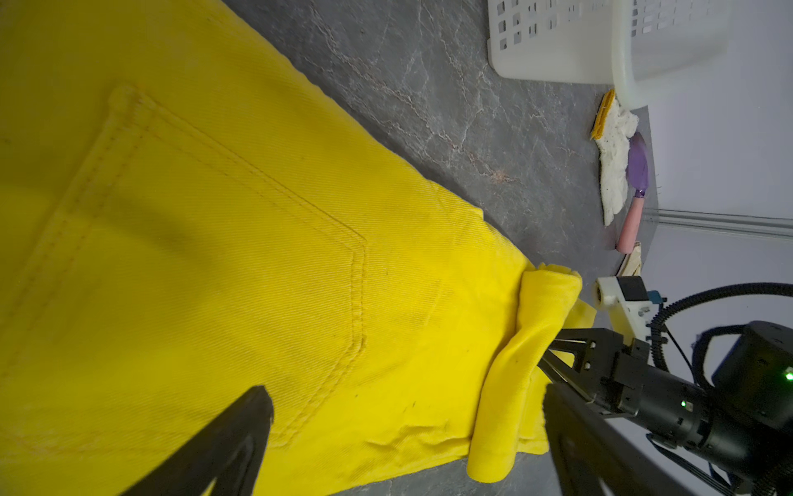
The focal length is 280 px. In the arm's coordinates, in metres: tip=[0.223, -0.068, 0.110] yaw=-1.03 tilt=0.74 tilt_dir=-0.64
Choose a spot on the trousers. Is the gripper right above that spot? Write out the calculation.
Trousers: at (214, 256)
Where the gripper would land: (309, 319)
Error right in the picture ≈ -0.038 m
Error up in the picture ≈ 0.039 m
Picture right, in the arm's axes = (cos(yaw), sin(yaw)) = (cos(-1.03), sin(-1.03)) = (0.515, -0.857)
Picture up, in the arm's axes = (-sin(yaw), cos(yaw)) = (0.857, 0.515)
Move = error right · picture right + error up · picture up = -0.038 · (0.515, -0.857) + 0.039 · (0.857, 0.515) = (0.014, 0.053) m
Target = tip + move = (0.223, -0.068) + (0.014, 0.053) = (0.237, -0.015) m
Length of the move = √(0.014² + 0.053²) = 0.055 m
Lined up (within 0.02 m)? 0.055 ≥ 0.02, so no
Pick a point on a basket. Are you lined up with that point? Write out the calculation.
Basket: at (558, 64)
Where the gripper would land: (309, 319)
Error right in the picture ≈ 0.155 m
Error up in the picture ≈ 0.138 m
Picture right, in the arm's axes = (cos(yaw), sin(yaw)) = (cos(-1.03), sin(-1.03)) = (0.515, -0.857)
Picture up, in the arm's axes = (-sin(yaw), cos(yaw)) = (0.857, 0.515)
Move = error right · picture right + error up · picture up = 0.155 · (0.515, -0.857) + 0.138 · (0.857, 0.515) = (0.198, -0.062) m
Target = tip + move = (0.223, -0.068) + (0.198, -0.062) = (0.421, -0.130) m
Length of the move = √(0.198² + (-0.062)²) = 0.207 m
Lined up (within 0.02 m)? 0.207 ≥ 0.02, so no
